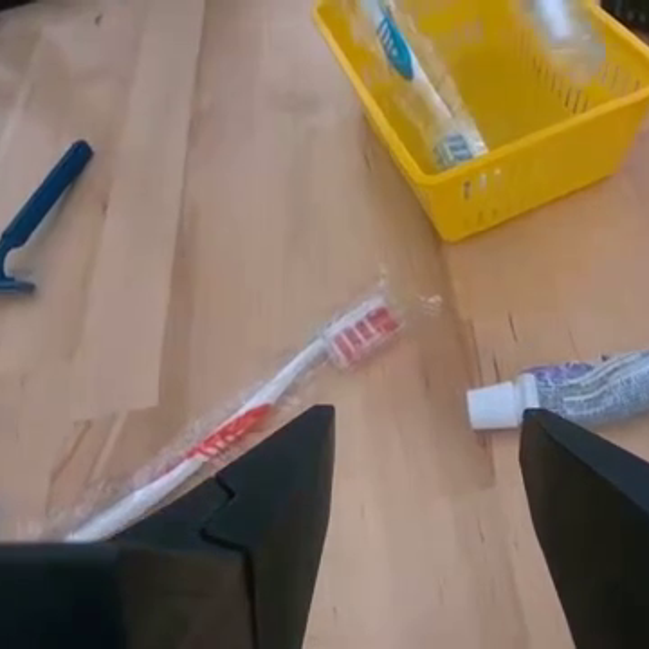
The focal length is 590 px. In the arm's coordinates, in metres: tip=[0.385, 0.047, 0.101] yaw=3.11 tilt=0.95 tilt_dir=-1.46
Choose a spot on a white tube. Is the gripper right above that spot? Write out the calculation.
White tube: at (617, 383)
Where the gripper would land: (479, 559)
Error right in the image ≈ 0.054 m
Error up in the image ≈ 0.053 m
Image right, in the arm's axes = (cos(yaw), sin(yaw)) = (cos(3.11), sin(3.11)) = (-1.000, 0.032)
Image up, in the arm's axes = (-sin(yaw), cos(yaw)) = (-0.032, -1.000)
Move = error right * image right + error up * image up = 0.054 * (-1.000, 0.032) + 0.053 * (-0.032, -1.000) = (-0.056, -0.051) m
Target = tip + move = (0.385, 0.047) + (-0.056, -0.051) = (0.329, -0.004) m
Length of the move = sqrt((-0.056)^2 + (-0.051)^2) = 0.076 m
Lined up (within 0.02 m)? 0.076 >= 0.02, so no
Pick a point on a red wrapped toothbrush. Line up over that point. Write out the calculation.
Red wrapped toothbrush: at (255, 406)
Where the gripper would land: (479, 559)
Error right in the image ≈ -0.089 m
Error up in the image ≈ 0.064 m
Image right, in the arm's axes = (cos(yaw), sin(yaw)) = (cos(3.11), sin(3.11)) = (-1.000, 0.032)
Image up, in the arm's axes = (-sin(yaw), cos(yaw)) = (-0.032, -1.000)
Move = error right * image right + error up * image up = -0.089 * (-1.000, 0.032) + 0.064 * (-0.032, -1.000) = (0.087, -0.067) m
Target = tip + move = (0.385, 0.047) + (0.087, -0.067) = (0.472, -0.020) m
Length of the move = sqrt(0.087^2 + (-0.067)^2) = 0.110 m
Already lined up (within 0.02 m)? 0.110 >= 0.02, so no
